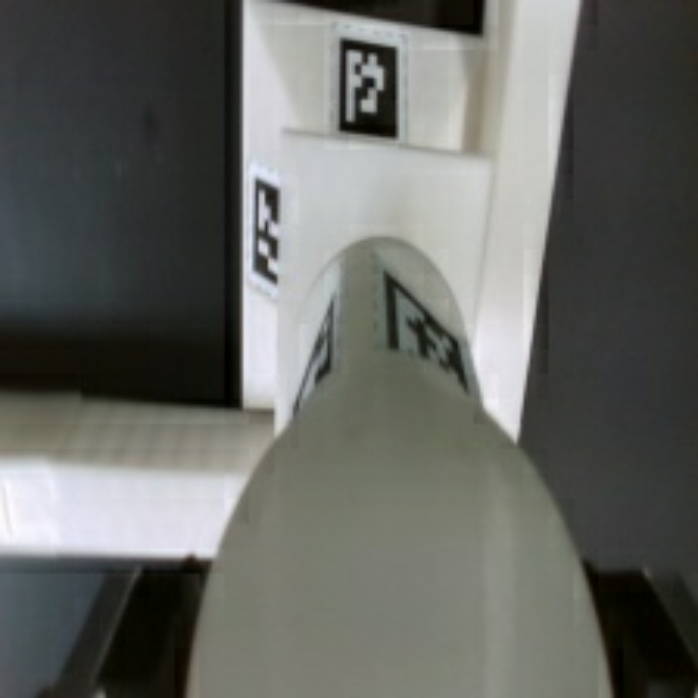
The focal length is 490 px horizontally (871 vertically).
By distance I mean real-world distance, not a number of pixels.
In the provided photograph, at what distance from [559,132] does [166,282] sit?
0.146 meters

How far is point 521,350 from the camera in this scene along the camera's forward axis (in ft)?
0.587

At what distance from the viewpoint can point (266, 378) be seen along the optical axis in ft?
0.632

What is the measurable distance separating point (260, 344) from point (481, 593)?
138mm

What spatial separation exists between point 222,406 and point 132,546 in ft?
0.148

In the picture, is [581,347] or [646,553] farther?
[646,553]

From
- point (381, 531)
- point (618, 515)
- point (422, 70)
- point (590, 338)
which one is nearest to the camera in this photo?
point (381, 531)

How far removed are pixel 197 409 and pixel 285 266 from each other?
0.082m

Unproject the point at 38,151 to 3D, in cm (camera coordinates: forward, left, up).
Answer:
(17.8, 11.4, 3.9)

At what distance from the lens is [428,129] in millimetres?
169

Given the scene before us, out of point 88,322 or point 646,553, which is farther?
point 646,553

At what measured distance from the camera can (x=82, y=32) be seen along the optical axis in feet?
0.561

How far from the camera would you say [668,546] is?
0.799 ft

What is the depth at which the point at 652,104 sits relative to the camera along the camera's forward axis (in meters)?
0.195

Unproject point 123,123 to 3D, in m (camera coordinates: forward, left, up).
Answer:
(0.179, 0.083, 0.045)

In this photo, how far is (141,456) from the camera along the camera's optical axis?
0.177m

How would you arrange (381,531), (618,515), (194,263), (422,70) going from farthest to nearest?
(618,515) → (194,263) → (422,70) → (381,531)

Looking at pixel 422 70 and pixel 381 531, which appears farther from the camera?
pixel 422 70

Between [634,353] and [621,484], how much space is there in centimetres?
3.8

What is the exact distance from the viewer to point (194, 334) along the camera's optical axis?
0.198 metres

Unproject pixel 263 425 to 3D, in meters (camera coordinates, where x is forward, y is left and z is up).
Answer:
(0.191, 0.035, -0.018)

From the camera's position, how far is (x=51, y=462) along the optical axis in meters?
0.173

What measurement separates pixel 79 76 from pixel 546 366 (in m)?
0.194
